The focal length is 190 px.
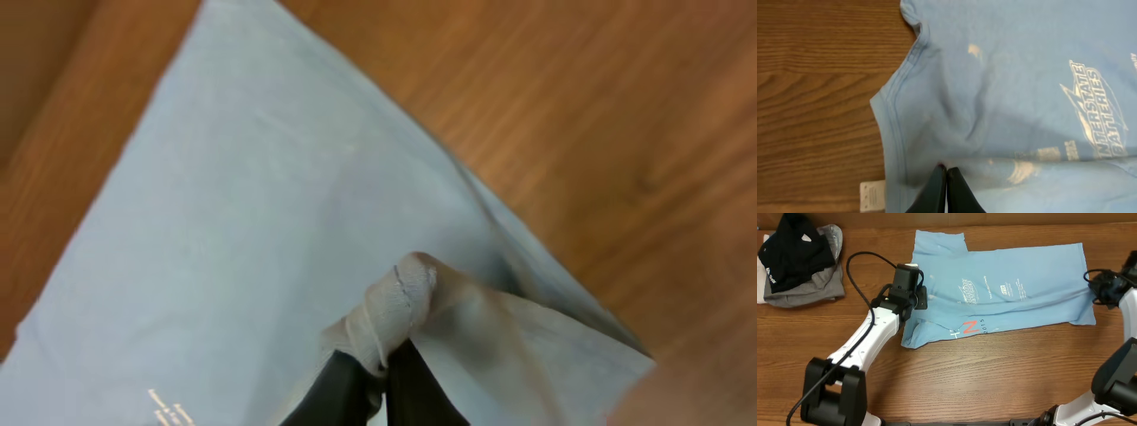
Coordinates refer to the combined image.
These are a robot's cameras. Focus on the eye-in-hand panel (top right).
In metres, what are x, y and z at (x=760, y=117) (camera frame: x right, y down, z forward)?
(-0.183, 0.011, 0.186)

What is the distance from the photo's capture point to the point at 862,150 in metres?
0.189

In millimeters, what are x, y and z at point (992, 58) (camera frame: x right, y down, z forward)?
(52, -56, 221)

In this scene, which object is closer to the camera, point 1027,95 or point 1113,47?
point 1027,95

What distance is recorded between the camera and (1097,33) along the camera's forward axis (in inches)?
9.49

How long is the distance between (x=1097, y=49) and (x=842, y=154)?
12.40 inches

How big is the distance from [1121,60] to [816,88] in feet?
1.164

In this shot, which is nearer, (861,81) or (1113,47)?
(861,81)

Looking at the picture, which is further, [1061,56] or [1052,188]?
[1061,56]

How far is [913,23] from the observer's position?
0.216 meters

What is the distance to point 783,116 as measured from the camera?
0.617 feet

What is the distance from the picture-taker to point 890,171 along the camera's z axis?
18.7 centimetres

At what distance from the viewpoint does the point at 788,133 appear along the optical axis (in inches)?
7.30

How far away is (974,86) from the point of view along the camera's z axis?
212 mm

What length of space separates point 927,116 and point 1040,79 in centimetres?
13.6

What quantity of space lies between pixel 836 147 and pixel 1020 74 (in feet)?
0.689

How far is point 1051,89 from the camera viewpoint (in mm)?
220

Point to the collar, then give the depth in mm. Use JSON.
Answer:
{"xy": [890, 118], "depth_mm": 197}
